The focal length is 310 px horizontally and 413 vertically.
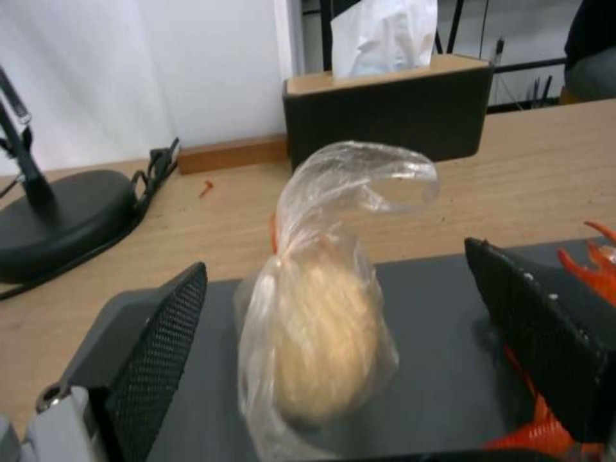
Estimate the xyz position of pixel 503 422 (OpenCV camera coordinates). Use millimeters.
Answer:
(102, 74, 161)

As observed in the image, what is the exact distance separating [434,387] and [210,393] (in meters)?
0.134

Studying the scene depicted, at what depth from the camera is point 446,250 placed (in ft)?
0.863

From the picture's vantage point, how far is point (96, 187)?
0.366 m

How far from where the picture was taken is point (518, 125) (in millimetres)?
423

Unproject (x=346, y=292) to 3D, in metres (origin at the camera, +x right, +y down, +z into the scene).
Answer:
(0.021, 0.024, 0.172)

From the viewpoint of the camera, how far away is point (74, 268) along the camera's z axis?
307 millimetres

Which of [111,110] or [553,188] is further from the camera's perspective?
[111,110]

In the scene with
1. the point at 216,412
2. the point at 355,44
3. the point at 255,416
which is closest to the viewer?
the point at 255,416

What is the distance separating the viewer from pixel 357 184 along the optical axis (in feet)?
0.525

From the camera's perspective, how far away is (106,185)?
366mm

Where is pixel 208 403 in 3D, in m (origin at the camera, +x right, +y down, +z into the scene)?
(-0.060, 0.077, 0.189)

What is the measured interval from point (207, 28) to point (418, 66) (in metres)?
0.251

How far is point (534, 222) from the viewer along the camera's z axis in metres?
0.277

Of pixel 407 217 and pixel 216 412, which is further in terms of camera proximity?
pixel 407 217

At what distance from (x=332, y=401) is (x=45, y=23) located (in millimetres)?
501

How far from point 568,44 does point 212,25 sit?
1.844 metres

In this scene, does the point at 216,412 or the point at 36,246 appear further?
the point at 36,246

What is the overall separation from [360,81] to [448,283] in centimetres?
18.9

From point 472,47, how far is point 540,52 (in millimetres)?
539

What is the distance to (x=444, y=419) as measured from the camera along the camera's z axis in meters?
0.167

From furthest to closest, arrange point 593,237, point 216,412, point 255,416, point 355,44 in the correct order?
point 355,44 > point 593,237 > point 216,412 > point 255,416

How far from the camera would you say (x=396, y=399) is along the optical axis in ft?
0.582
